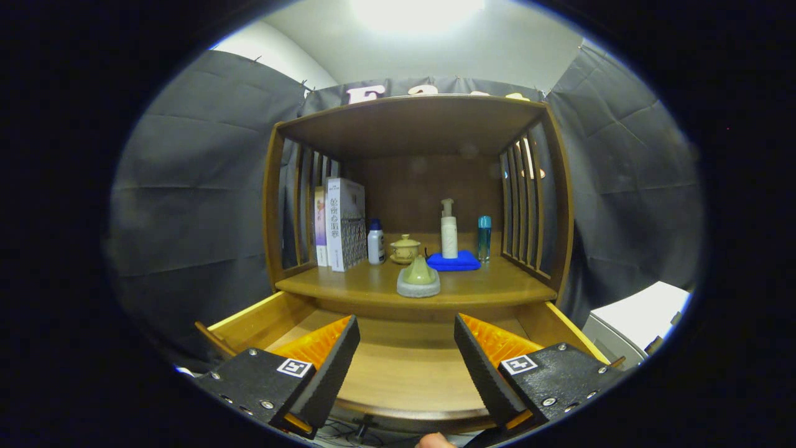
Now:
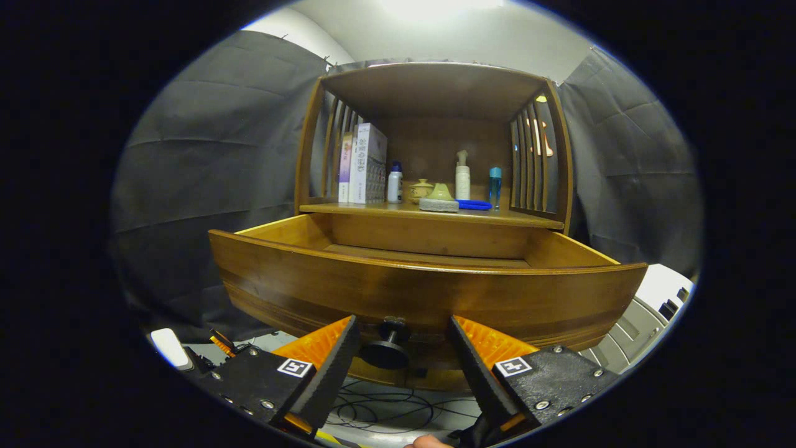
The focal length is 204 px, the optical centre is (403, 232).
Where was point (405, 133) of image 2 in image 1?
[384, 177]
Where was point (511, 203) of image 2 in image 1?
[503, 249]
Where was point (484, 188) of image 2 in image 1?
[473, 236]
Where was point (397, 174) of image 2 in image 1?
[376, 233]
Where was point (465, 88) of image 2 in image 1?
[447, 125]
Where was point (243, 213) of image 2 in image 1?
[230, 261]
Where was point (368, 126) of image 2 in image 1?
[338, 181]
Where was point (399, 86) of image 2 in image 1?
[369, 129]
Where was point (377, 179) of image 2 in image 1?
[356, 239]
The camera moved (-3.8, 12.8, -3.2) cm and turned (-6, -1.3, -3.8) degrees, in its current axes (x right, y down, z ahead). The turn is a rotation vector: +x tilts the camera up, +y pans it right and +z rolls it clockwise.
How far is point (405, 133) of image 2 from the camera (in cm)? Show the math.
In image 1: (384, 177)
Lens distortion: too large to triangulate
Depth ≈ 64.4 cm
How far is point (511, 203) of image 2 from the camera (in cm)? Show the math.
In image 1: (503, 249)
Lens distortion: too large to triangulate
Depth ≈ 59.6 cm
